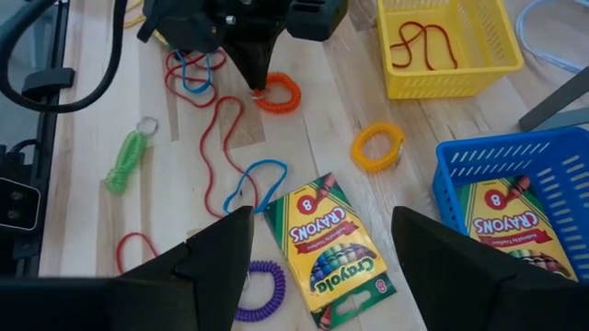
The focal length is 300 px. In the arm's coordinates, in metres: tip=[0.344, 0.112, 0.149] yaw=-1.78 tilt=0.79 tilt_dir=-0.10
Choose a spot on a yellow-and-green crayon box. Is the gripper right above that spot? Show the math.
Yellow-and-green crayon box: at (333, 247)
Going straight down, the gripper lands at: (325, 265)
Error right in the picture ≈ 0.007 m
Error up in the picture ≈ 0.015 m
Picture right, in the arm's axes = (cos(yaw), sin(yaw)) = (cos(-1.78), sin(-1.78)) = (-0.208, -0.978)
Picture up, in the arm's axes = (-sin(yaw), cos(yaw)) = (0.978, -0.208)
Move = error right · picture right + error up · picture up = 0.007 · (-0.208, -0.978) + 0.015 · (0.978, -0.208) = (0.013, -0.010) m
Goal = tip + move = (0.344, 0.112) + (0.013, -0.010) = (0.357, 0.102) m
Distance to move = √(0.013² + (-0.010)²) = 0.016 m
Lined up (within 0.02 m)? 0.016 < 0.02, so yes
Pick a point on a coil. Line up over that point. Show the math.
Coil: at (280, 94)
Going straight down, the gripper lands at: (325, 265)
Error right in the picture ≈ -0.044 m
Error up in the picture ≈ 0.182 m
Picture right, in the arm's axes = (cos(yaw), sin(yaw)) = (cos(-1.78), sin(-1.78)) = (-0.208, -0.978)
Picture up, in the arm's axes = (-sin(yaw), cos(yaw)) = (0.978, -0.208)
Move = error right · picture right + error up · picture up = -0.044 · (-0.208, -0.978) + 0.182 · (0.978, -0.208) = (0.187, 0.005) m
Goal = tip + move = (0.344, 0.112) + (0.187, 0.005) = (0.531, 0.117) m
Distance to move = √(0.187² + 0.005²) = 0.187 m
Already lined up (within 0.02 m)? 0.187 ≥ 0.02, so no
